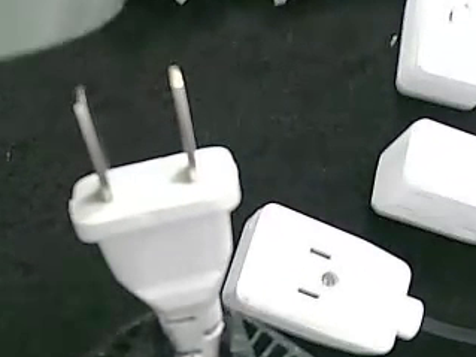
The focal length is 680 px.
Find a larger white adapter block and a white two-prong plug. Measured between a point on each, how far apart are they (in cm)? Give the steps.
Larger white adapter block: pixel (460, 185), depth ~ 19.0 cm
White two-prong plug: pixel (155, 215), depth ~ 10.4 cm
Gap in the image plane ~ 7.5 cm
Depth gap = 19.0 - 10.4 = 8.6 cm
Distance = sqrt(gap in the image plane**2 + depth gap**2) = sqrt(7.5**2 + 8.6**2) = 11.4 cm
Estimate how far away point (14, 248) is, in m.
0.190
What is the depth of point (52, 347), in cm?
18.7
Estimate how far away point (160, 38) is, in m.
0.210
